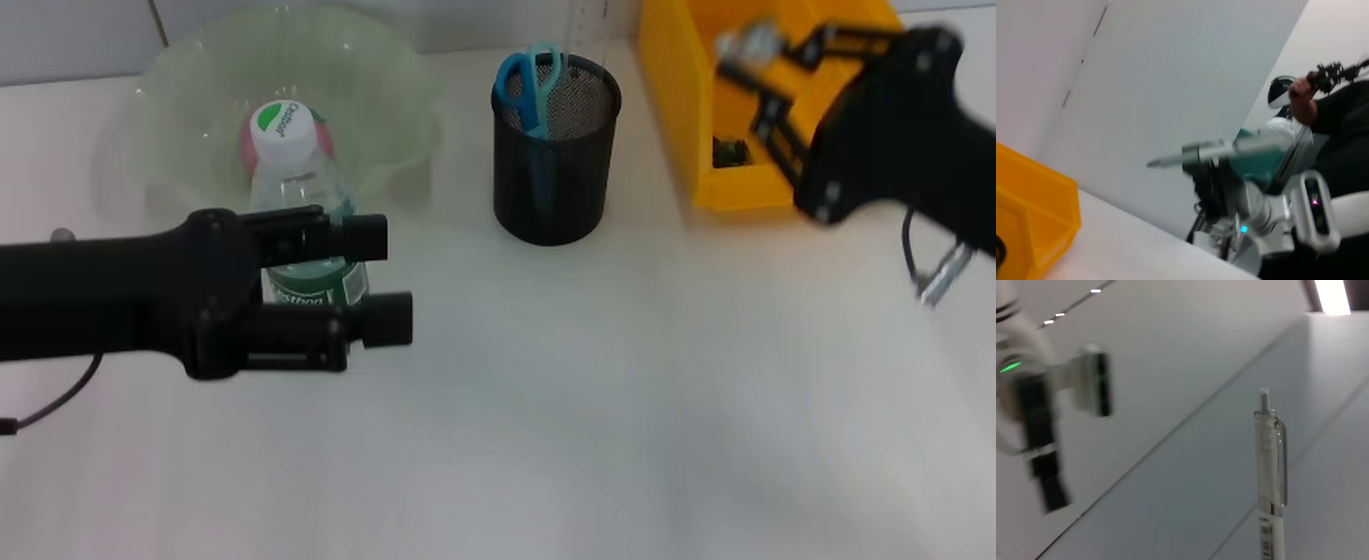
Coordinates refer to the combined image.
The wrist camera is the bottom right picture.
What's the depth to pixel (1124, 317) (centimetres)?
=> 87.8 centimetres
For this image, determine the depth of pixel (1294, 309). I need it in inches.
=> 45.5 inches
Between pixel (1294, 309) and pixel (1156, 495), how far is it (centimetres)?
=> 76.4 centimetres
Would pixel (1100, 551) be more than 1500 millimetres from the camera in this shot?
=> no
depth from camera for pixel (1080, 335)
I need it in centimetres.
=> 83.0 centimetres
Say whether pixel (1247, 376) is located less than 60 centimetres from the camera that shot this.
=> no
